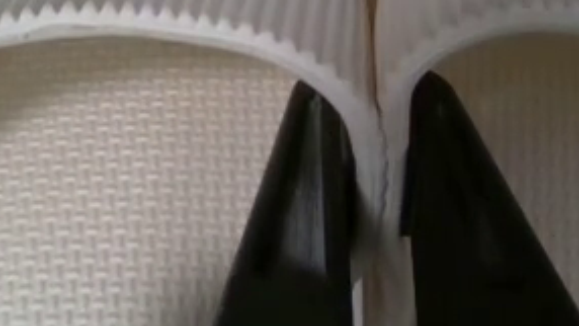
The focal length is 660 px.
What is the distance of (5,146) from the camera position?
0.451 feet

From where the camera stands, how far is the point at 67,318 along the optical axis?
12.8cm

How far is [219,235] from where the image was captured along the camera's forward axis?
12.8 cm

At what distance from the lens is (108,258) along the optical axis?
13.1cm

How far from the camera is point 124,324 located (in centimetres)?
12.5

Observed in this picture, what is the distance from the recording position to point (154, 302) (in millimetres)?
125

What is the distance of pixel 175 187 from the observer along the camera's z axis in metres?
0.13

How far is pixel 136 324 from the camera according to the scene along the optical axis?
12.4cm

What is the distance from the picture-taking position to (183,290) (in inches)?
4.91
